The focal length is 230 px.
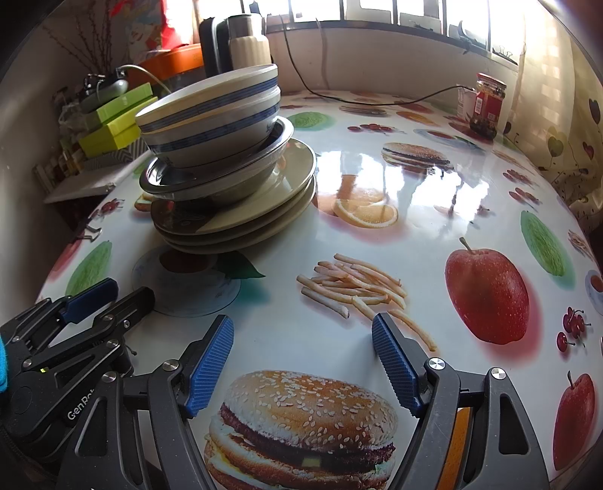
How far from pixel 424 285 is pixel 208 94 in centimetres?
17.2

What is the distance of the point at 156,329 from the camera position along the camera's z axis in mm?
130

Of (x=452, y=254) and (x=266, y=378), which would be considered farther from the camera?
(x=452, y=254)

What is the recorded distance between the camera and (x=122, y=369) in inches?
2.97

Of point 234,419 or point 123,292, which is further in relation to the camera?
point 123,292

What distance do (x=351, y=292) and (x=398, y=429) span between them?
0.281ft

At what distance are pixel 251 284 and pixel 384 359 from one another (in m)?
0.093

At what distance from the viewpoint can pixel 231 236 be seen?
0.143m

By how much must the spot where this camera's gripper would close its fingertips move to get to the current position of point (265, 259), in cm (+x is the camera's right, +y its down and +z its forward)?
(-2.6, -3.4, 3.0)

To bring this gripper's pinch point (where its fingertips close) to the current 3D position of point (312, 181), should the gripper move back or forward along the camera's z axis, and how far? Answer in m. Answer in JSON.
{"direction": "forward", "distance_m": 0.049}

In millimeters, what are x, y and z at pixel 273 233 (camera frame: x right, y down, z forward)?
(-19, -15, 155)

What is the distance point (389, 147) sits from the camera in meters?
0.257

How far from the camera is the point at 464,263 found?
0.462ft

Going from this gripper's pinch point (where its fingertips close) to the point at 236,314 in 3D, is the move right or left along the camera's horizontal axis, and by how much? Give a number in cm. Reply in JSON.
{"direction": "left", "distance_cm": 4.0}

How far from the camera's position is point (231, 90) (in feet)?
0.330

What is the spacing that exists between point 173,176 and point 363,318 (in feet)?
0.576

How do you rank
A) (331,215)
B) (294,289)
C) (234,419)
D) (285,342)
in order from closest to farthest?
(234,419) < (285,342) < (294,289) < (331,215)

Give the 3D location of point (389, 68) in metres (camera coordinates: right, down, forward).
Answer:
(0.239, -0.504, 0.435)

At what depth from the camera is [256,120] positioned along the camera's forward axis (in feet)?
0.412

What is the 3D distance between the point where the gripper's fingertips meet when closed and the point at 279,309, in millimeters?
16

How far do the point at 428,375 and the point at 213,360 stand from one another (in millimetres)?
85

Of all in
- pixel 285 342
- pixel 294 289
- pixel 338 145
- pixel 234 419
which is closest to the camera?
pixel 234 419

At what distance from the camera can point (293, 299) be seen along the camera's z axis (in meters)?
0.138

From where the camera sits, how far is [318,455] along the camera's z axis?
3.15 inches

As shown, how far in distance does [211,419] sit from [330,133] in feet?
1.106

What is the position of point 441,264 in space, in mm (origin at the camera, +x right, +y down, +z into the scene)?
(100, 6, 143)

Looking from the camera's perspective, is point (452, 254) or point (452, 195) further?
point (452, 195)
